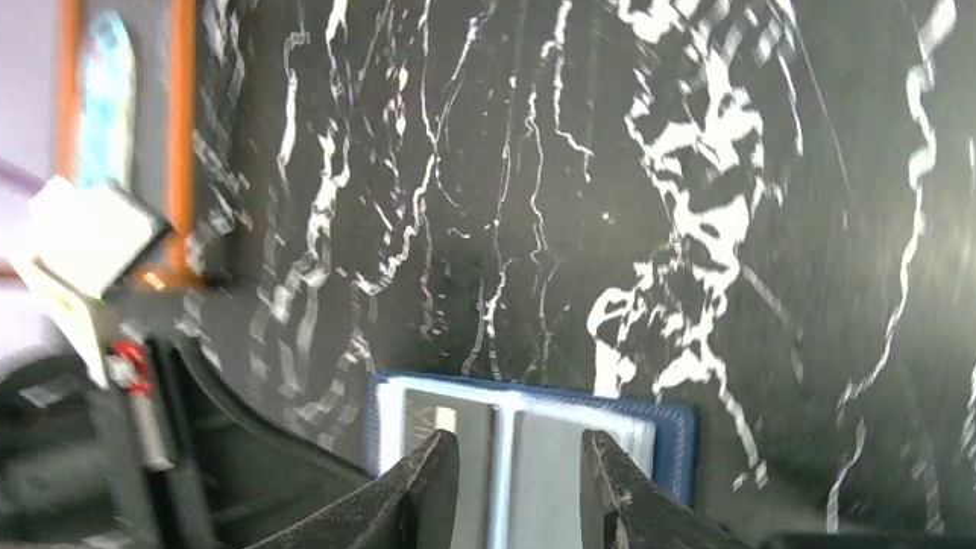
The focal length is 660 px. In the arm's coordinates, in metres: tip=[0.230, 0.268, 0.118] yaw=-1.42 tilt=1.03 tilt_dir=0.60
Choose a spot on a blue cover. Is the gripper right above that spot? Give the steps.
Blue cover: pixel (670, 416)
Where the gripper would land: (695, 417)
Gap right in the picture ≈ -0.008 m
Gap up in the picture ≈ 0.000 m
Picture right, in the arm's axes = (cos(yaw), sin(yaw)) = (cos(-1.42), sin(-1.42)) = (0.150, -0.989)
Picture up, in the arm's axes = (-sin(yaw), cos(yaw)) = (0.989, 0.150)
Move = gap right * picture right + gap up * picture up = -0.008 * (0.150, -0.989) + 0.000 * (0.989, 0.150) = (-0.001, 0.008) m
Target = tip + move = (0.230, 0.268) + (-0.001, 0.008) = (0.229, 0.276) m
Length of the move = sqrt((-0.001)^2 + 0.008^2) = 0.008 m
Lined up (within 0.02 m)? 0.008 < 0.02, so yes
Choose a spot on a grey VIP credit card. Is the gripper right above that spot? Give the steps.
Grey VIP credit card: pixel (433, 411)
Where the gripper would land: (695, 417)
Gap right in the picture ≈ -0.124 m
Gap up in the picture ≈ -0.001 m
Picture right, in the arm's axes = (cos(yaw), sin(yaw)) = (cos(-1.42), sin(-1.42)) = (0.150, -0.989)
Picture up, in the arm's axes = (-sin(yaw), cos(yaw)) = (0.989, 0.150)
Move = gap right * picture right + gap up * picture up = -0.124 * (0.150, -0.989) + (-0.001) * (0.989, 0.150) = (-0.020, 0.122) m
Target = tip + move = (0.230, 0.268) + (-0.020, 0.122) = (0.210, 0.390) m
Length of the move = sqrt((-0.020)^2 + 0.122^2) = 0.124 m
Lined up (within 0.02 m)? 0.124 >= 0.02, so no
